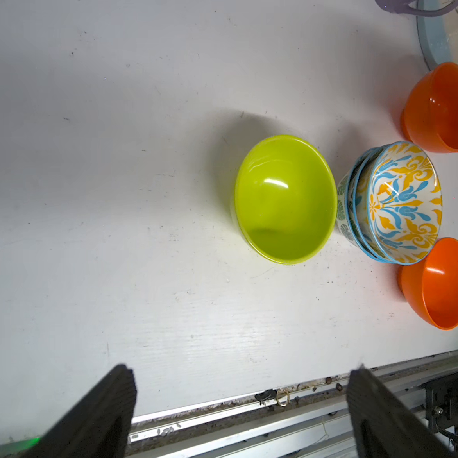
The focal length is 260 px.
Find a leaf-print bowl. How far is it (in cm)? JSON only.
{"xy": [398, 189], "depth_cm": 30.9}
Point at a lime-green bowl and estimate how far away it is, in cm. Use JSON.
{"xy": [286, 192], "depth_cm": 28.4}
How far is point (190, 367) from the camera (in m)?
0.258
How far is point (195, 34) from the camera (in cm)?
26.1
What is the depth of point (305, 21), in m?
0.316
